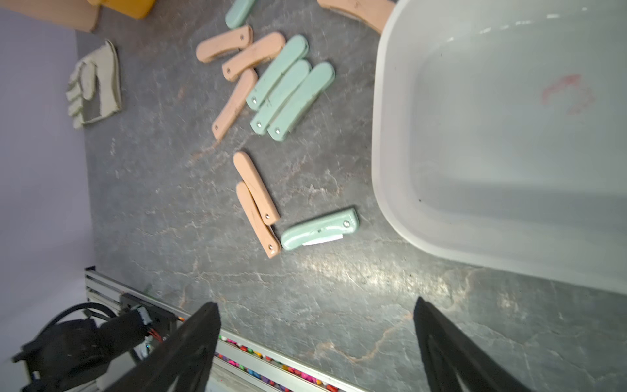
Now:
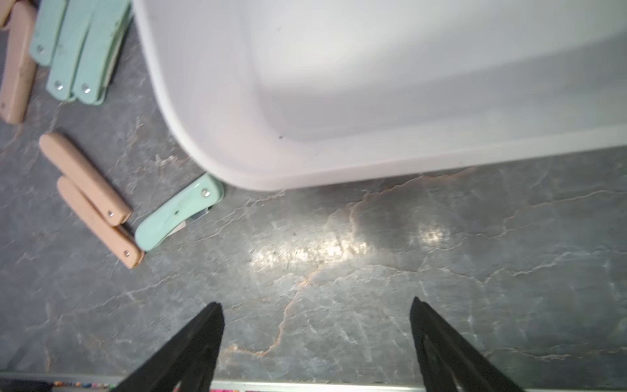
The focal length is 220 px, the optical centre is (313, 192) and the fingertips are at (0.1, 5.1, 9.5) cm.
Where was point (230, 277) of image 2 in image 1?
[344, 290]
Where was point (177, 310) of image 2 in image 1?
[292, 300]
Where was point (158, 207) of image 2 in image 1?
[303, 221]
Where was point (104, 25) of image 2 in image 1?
[304, 94]
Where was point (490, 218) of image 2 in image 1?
[615, 324]
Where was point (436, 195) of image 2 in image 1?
[559, 286]
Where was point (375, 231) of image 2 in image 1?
[487, 296]
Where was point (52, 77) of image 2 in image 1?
[256, 118]
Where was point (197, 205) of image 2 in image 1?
[336, 230]
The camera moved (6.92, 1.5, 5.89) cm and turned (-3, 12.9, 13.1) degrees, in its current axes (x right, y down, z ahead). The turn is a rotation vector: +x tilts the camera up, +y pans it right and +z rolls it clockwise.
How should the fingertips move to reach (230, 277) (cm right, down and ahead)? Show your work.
Same point in image 1: (344, 290)
Lens distortion: small
Without the rotation = (344, 290) rotated by (3, -12.9, -13.1) degrees = (314, 271)
Shift in x = 314 - 230 = 84 px
Pixels from centre = 314 - 313 = 1 px
Depth = (focal length * move right - pixels from centre * move ahead) / shift = (220 * 6.92 - 1 * 5.89) / 84 = (1522.4 - 5.89) / 84 = 1516.51 / 84 = 18.1 cm
Right of the camera: about -6.8 cm
Down from the camera: about 6.5 cm
From the fingertips = (right, down, depth) - fingertips = (-6.8, 6.5, 18.1) - (0.1, 5.1, 9.5) = (-6.9, 1.4, 8.6) cm
Between the fingers? no
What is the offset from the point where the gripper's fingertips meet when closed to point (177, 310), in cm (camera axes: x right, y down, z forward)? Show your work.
Same point in image 1: (292, 300)
Lens distortion: small
Without the rotation = (292, 300) rotated by (3, -12.9, -13.1) degrees = (266, 297)
Shift in x = 266 - 177 = 89 px
Pixels from centre = 266 - 313 = -47 px
Depth = (focal length * move right - pixels from centre * move ahead) / shift = (220 * 6.92 - (-47) * 5.89) / 89 = (1522.4 - (-276.83)) / 89 = 1799.23 / 89 = 20.2 cm
Right of the camera: about -12.5 cm
Down from the camera: about 10.2 cm
From the fingertips = (right, down, depth) - fingertips = (-12.5, 10.2, 20.2) - (0.1, 5.1, 9.5) = (-12.6, 5.1, 10.7) cm
Between the fingers? no
